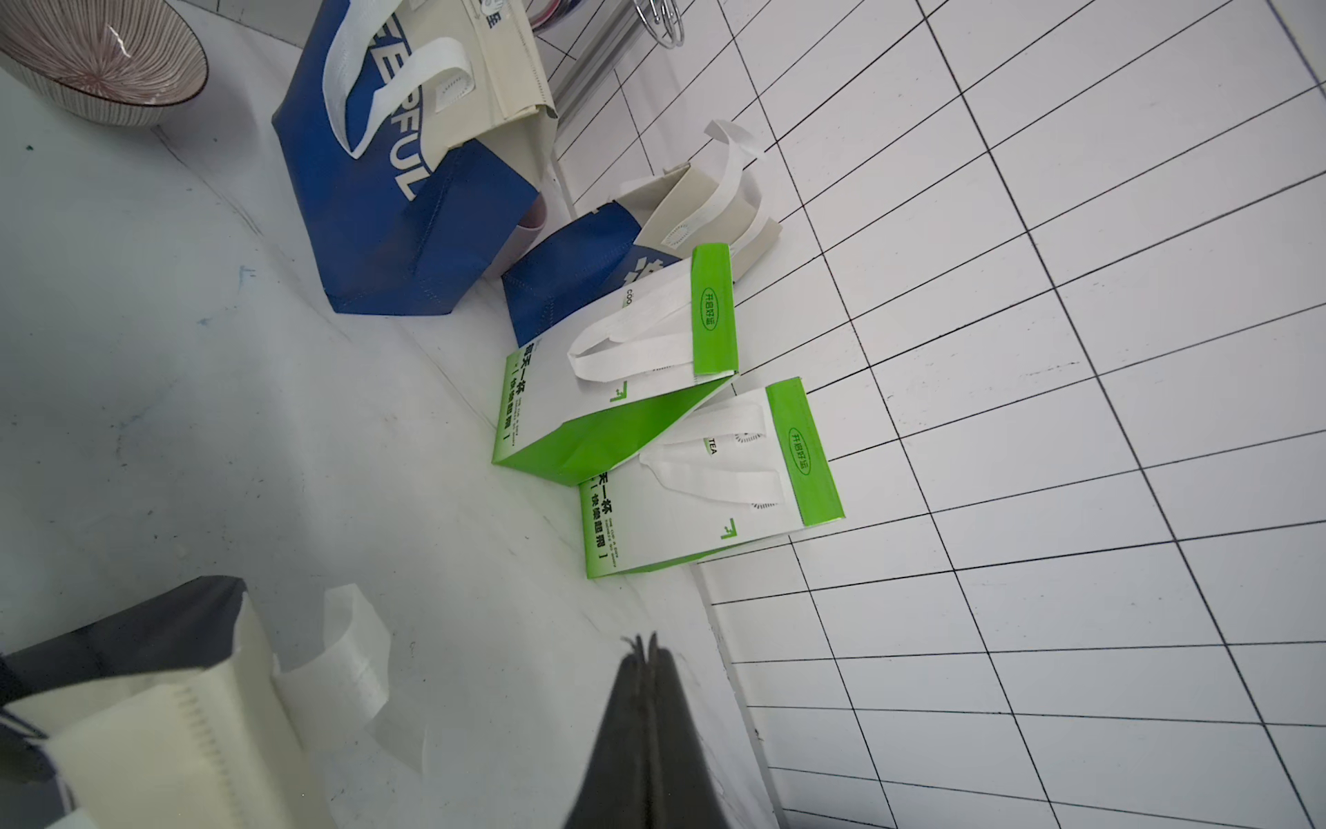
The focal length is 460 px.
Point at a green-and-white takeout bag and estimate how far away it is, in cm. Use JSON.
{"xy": [637, 358], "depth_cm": 35.4}
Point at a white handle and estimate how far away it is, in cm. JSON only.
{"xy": [439, 56], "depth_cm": 29.0}
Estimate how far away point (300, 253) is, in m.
0.402
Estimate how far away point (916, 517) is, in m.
0.488
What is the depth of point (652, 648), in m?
0.539
